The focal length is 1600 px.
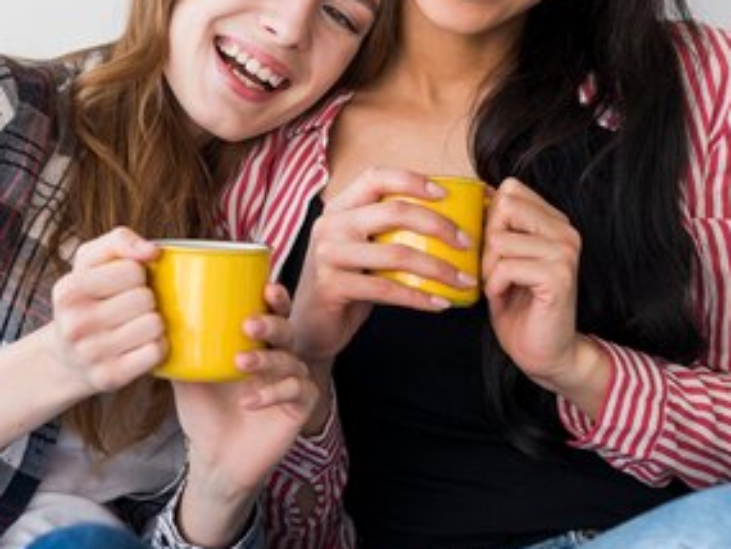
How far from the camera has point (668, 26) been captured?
1512 millimetres

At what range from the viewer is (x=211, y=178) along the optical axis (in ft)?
4.79

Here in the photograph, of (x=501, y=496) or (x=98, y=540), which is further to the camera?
(x=501, y=496)

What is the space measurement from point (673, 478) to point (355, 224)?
42 cm

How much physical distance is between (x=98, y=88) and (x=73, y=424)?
28 centimetres

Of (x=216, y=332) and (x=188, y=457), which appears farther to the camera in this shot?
(x=188, y=457)

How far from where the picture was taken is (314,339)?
131 cm

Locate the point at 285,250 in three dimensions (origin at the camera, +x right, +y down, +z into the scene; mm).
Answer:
(-70, -21, 1423)

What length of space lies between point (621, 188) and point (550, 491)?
10.6 inches

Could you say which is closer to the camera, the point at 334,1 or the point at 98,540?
the point at 98,540

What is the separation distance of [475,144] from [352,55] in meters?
0.15

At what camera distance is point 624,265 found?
1428mm

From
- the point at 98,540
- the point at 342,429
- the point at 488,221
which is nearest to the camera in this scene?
the point at 98,540

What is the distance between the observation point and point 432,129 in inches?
59.5

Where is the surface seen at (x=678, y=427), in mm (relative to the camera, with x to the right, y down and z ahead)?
(252, 123, 1346)

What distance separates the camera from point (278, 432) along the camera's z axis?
1246 mm

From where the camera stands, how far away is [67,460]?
1.31 metres

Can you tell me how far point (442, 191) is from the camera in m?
1.15

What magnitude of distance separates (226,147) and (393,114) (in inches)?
6.5

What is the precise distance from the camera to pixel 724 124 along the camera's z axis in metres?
1.45

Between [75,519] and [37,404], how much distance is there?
0.17 metres

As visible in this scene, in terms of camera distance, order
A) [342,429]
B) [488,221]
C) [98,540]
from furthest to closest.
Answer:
1. [342,429]
2. [488,221]
3. [98,540]

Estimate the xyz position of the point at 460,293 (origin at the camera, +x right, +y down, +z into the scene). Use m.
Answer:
(0.07, 0.01, 1.16)
